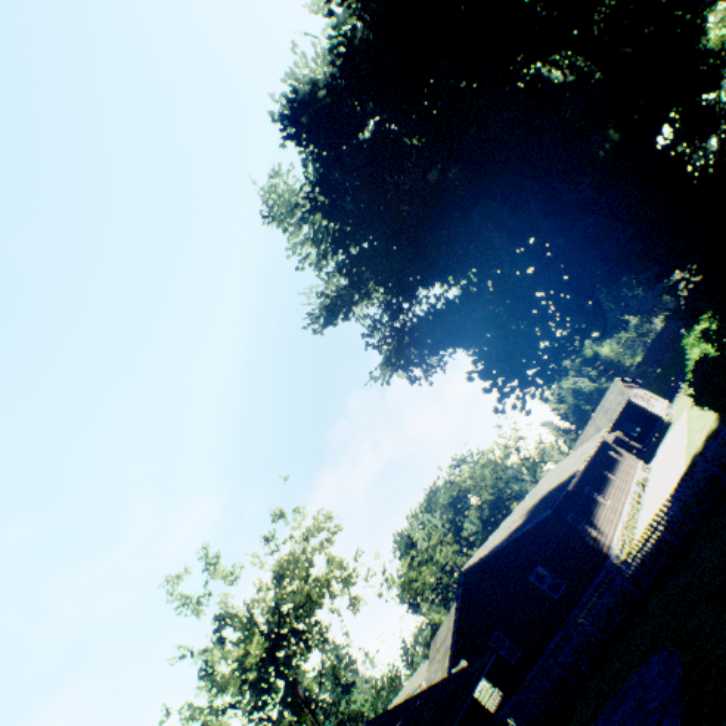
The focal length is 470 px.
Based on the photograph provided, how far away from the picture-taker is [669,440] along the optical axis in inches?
1502

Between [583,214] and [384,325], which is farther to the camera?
[384,325]

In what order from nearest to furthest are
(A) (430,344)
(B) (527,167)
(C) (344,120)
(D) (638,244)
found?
(D) (638,244)
(C) (344,120)
(B) (527,167)
(A) (430,344)

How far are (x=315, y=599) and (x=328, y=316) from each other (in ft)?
62.2

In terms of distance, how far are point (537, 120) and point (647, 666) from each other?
72.0ft

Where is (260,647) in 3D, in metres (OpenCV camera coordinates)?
(-4.98, 13.94, 23.37)

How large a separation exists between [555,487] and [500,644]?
1043 centimetres

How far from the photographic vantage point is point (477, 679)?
1271 cm

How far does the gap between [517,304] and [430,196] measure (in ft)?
22.0

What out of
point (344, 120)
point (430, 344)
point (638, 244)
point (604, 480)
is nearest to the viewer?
point (638, 244)

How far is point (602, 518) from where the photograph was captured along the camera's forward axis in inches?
1051

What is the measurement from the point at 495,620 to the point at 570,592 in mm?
4883

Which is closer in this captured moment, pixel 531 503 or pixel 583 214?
pixel 583 214

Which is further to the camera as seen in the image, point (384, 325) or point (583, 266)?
point (384, 325)

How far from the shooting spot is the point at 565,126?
797 inches

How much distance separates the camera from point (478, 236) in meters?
24.6

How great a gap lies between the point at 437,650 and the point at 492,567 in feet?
34.4

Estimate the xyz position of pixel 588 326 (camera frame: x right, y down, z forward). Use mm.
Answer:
(12887, -2079, 26254)

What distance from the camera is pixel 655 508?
2559cm

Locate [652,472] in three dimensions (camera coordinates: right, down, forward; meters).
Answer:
(22.83, 8.62, 35.69)

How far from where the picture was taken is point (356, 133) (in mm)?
24096

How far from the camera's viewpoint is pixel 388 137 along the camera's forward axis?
22.8 metres

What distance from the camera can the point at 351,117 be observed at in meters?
21.4
